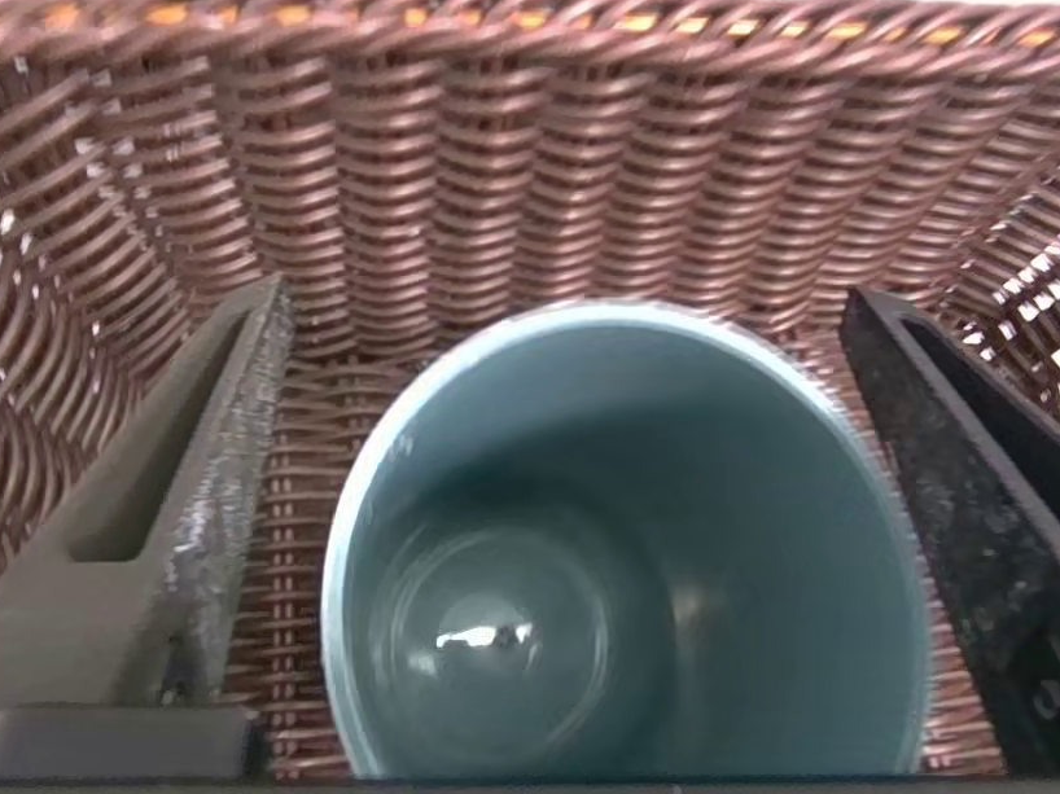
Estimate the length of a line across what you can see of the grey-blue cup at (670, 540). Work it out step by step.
Physical size ~ 7.1 cm
Edges: (331, 540), (912, 540)
Size in pixels = 912 - 331 = 581 px
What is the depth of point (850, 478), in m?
0.110
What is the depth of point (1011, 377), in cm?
24.0
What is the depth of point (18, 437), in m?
0.159
